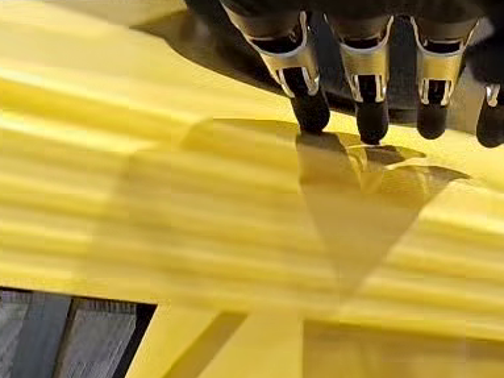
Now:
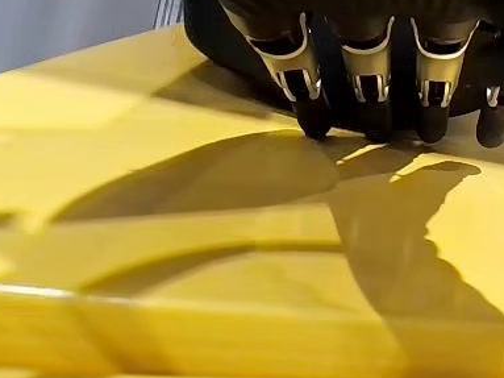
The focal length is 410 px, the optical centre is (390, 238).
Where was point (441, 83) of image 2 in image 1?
on the gripper
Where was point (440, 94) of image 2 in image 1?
on the gripper
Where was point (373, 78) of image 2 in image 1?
on the gripper
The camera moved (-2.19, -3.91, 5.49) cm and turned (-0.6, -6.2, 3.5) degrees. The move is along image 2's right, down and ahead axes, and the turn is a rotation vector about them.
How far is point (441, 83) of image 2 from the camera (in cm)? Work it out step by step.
Same point in image 1: it moves with the camera, so can't triangulate
Estimated depth ≈ 14.7 cm
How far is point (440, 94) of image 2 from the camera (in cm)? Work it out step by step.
Same point in image 1: it moves with the camera, so can't triangulate
Estimated depth ≈ 15.2 cm
